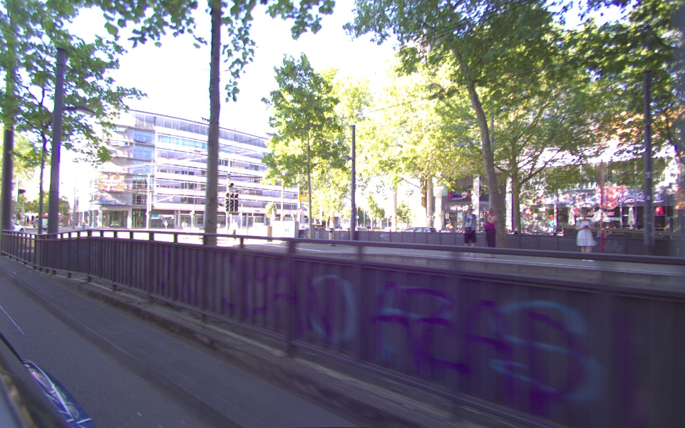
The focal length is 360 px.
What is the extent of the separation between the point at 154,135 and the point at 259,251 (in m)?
72.7

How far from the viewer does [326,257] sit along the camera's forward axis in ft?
52.2

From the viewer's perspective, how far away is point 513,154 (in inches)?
1106

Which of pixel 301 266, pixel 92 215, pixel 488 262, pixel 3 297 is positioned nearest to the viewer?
pixel 3 297

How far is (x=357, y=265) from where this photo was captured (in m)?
12.7

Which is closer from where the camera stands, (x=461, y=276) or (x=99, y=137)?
(x=461, y=276)

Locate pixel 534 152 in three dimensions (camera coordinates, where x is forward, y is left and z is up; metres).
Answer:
(29.82, -16.52, 4.89)

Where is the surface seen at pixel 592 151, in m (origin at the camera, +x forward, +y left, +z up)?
(31.86, -22.81, 5.38)

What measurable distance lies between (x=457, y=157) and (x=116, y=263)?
35.5 meters

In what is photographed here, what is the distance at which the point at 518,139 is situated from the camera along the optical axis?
3155 centimetres

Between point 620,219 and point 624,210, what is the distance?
1176 millimetres

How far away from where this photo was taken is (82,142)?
14074 millimetres

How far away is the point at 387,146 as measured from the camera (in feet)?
115

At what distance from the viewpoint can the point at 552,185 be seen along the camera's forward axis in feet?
116

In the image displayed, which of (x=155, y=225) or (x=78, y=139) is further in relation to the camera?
(x=155, y=225)

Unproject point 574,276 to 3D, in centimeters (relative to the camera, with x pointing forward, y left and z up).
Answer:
(966, -644, -169)

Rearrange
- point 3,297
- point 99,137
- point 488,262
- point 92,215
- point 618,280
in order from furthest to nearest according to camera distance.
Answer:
point 92,215 → point 99,137 → point 488,262 → point 618,280 → point 3,297

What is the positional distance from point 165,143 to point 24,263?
251ft

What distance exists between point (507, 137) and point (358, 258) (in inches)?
774

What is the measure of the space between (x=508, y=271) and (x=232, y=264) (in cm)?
922

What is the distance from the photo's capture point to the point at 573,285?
9.11 meters

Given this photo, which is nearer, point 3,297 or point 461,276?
point 3,297

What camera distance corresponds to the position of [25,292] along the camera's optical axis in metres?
7.24
